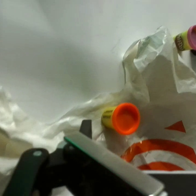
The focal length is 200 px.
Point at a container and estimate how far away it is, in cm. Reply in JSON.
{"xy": [121, 119], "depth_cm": 32.0}
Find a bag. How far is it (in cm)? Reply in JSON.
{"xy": [172, 101], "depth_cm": 37.1}
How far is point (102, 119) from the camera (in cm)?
35.0
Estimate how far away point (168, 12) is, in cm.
44.3
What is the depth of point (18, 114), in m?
0.29
